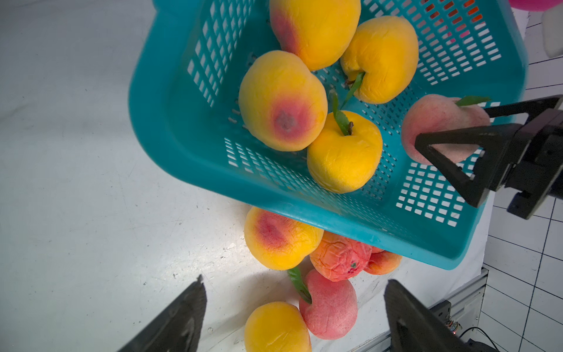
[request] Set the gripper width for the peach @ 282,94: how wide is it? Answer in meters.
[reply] Approx. 0.064 metres
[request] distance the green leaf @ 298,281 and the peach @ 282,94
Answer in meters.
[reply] Approx. 0.209 metres
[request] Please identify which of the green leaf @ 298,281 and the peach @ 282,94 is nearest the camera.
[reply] The peach
